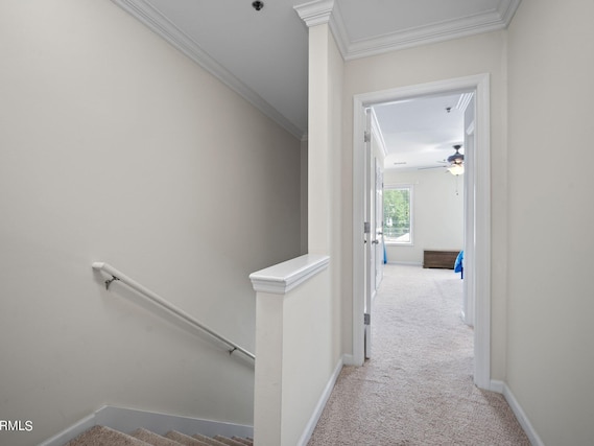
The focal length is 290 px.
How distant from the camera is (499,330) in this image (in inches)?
76.2

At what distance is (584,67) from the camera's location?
1.12 meters

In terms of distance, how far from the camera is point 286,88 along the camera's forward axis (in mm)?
3054

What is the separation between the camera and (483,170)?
1970 millimetres

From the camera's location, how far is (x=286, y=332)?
1.17m

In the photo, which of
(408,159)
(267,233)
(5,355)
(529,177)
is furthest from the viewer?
(408,159)

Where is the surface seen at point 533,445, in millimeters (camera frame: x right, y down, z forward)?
(1131, 1065, 1465)

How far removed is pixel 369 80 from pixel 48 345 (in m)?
2.56

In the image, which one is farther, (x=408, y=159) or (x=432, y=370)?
(x=408, y=159)

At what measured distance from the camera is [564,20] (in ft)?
4.09

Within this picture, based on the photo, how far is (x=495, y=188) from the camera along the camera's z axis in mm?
1949

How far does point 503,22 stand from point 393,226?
21.8 feet

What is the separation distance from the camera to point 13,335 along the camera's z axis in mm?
1242

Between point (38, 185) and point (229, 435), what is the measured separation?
2.42 metres

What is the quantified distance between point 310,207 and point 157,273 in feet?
3.79

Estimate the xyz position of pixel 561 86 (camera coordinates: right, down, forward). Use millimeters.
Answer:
(1092, -568, 1272)

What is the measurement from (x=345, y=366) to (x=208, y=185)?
1838mm

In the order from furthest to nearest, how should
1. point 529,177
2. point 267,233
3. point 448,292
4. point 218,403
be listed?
point 448,292
point 267,233
point 218,403
point 529,177

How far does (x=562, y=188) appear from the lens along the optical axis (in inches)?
49.5

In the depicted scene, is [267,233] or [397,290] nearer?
[267,233]

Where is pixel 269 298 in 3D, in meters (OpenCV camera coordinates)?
(-0.11, 0.29, 1.15)

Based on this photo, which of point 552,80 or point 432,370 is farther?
point 432,370

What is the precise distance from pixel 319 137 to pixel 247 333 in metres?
2.31
